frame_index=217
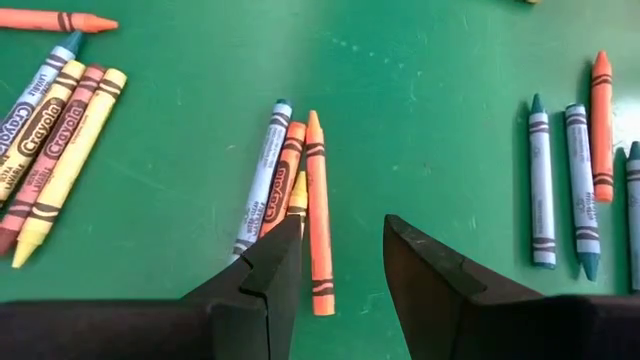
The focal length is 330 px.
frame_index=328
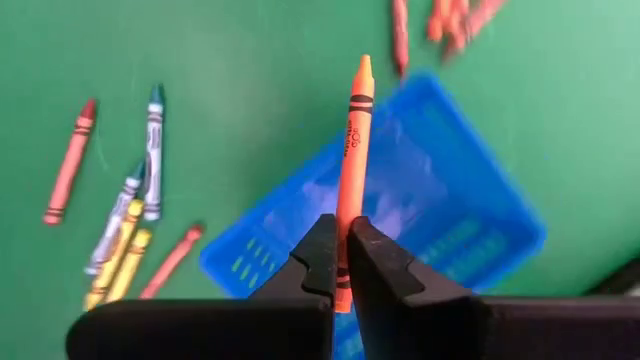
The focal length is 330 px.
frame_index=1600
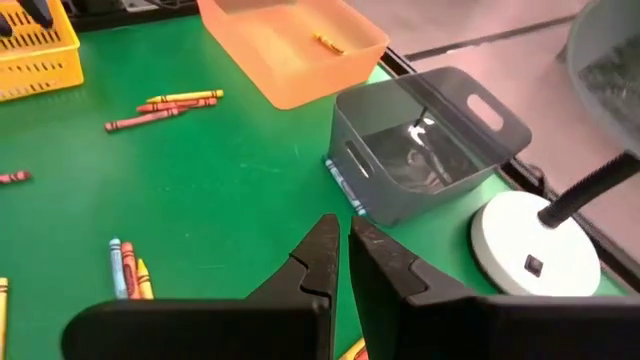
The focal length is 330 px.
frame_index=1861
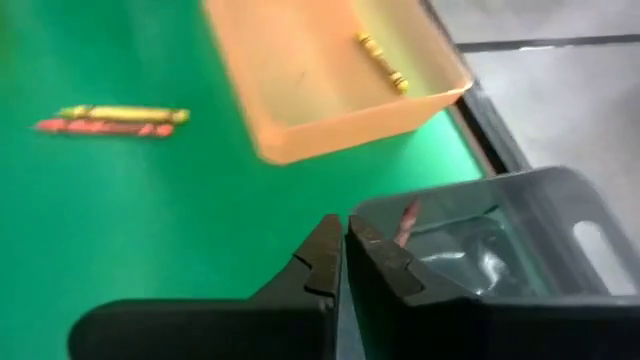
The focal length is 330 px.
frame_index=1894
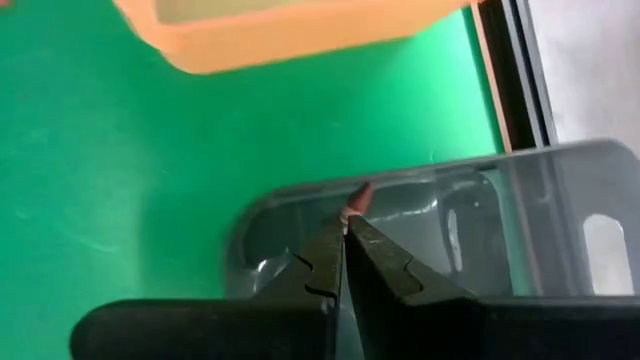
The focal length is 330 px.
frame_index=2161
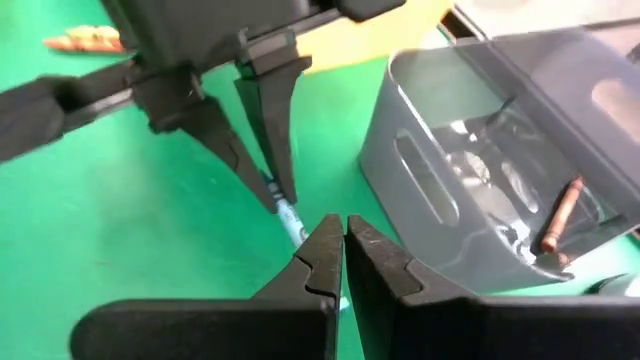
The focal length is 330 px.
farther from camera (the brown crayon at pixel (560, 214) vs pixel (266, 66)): brown crayon at pixel (560, 214)
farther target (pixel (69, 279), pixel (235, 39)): pixel (69, 279)
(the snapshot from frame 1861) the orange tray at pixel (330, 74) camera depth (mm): 332
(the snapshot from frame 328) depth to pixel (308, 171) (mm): 170
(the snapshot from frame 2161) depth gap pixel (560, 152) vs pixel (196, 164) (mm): 59
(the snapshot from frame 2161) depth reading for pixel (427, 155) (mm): 162
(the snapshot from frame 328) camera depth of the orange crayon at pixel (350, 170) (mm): 106
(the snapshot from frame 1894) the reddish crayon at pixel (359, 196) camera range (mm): 197
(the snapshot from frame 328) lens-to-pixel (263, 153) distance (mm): 218
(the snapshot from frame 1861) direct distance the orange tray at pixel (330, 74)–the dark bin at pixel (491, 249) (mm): 223
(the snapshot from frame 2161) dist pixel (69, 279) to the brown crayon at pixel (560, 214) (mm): 316
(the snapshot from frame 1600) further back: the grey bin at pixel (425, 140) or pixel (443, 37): pixel (443, 37)
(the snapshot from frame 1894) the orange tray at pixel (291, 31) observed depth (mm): 149
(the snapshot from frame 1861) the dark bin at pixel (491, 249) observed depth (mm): 281
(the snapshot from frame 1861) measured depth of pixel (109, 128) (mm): 252
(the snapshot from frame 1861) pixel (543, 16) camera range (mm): 2157
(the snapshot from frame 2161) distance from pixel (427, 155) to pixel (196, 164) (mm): 145
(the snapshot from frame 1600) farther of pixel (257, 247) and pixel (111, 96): pixel (111, 96)
